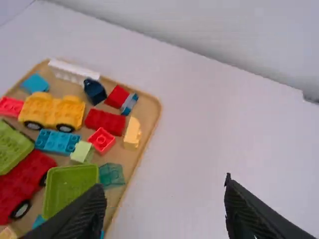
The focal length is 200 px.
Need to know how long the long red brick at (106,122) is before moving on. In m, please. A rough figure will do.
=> It measures roughly 0.07 meters.
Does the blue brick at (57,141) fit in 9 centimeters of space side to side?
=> Yes.
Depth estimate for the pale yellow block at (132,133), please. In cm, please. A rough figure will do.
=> Its depth is about 32 centimeters.
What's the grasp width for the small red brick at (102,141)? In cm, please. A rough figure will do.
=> Close to 4 centimeters.
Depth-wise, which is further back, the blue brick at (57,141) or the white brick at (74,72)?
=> The white brick, I'd say.
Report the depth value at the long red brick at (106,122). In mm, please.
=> Looks like 329 millimeters.
